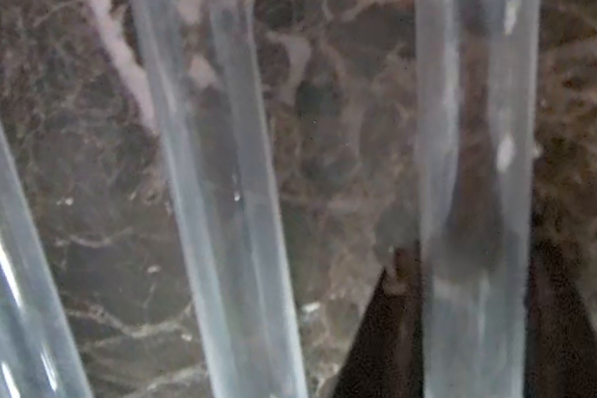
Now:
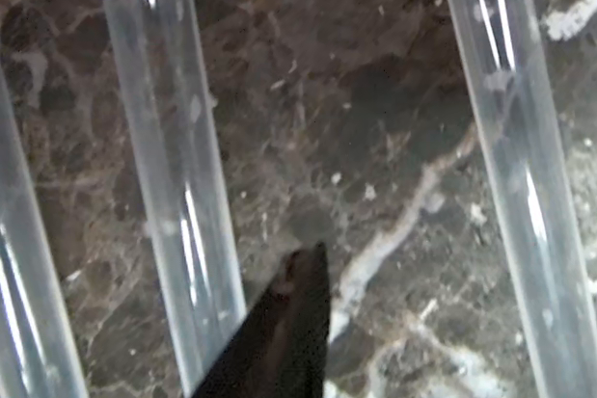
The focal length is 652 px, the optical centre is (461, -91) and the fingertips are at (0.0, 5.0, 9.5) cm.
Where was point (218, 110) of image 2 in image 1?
[540, 162]
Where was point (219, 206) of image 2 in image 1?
[514, 279]
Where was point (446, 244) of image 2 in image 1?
out of view
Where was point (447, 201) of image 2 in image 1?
out of view
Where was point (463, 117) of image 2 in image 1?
out of view
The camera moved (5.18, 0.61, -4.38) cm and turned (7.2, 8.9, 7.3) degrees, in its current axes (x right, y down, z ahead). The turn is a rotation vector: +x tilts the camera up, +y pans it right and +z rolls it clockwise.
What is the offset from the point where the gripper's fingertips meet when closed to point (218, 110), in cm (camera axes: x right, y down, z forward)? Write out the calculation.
Match in image 1: (540, 162)
Lens distortion: small
With the camera's turn undone = (540, 162) rotated by (-7.2, -8.9, -7.3) degrees = (478, 252)
Parallax in x = 478 − 218 = 260 px
Pixels from centre = 478 − 461 = 17 px
Depth = (focal length × move right − pixels from centre × move ahead) ÷ parallax = (652 × 5.18 − 17 × (-4.38)) ÷ 260 = (3377.36 − (-74.46)) ÷ 260 = 3451.82 ÷ 260 = 13.3 cm
Right of the camera ≈ -5.0 cm
Down from the camera ≈ 3.8 cm
Offset = (right, down, depth) − fingertips = (-5.0, 3.8, 13.3) − (0.0, 5.0, 9.5) = (-5.0, -1.2, 3.8) cm
Is that point where the fingertips would close? no
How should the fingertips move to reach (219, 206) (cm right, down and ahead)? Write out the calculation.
Match in image 1: (514, 279)
Lens distortion: small
With the camera's turn undone = (514, 279) rotated by (-7.2, -8.9, -7.3) degrees = (469, 389)
Parallax in x = 469 − 219 = 250 px
Pixels from centre = 469 − 461 = 8 px
Depth = (focal length × move right − pixels from centre × move ahead) ÷ parallax = (652 × 5.18 − 8 × (-4.38)) ÷ 250 = (3377.36 − (-35.04)) ÷ 250 = 3412.4 ÷ 250 = 13.6 cm
Right of the camera ≈ -5.1 cm
Down from the camera ≈ 5.9 cm
Offset = (right, down, depth) − fingertips = (-5.1, 5.9, 13.6) − (0.0, 5.0, 9.5) = (-5.1, 0.9, 4.1) cm
Is that point where the fingertips would close? no
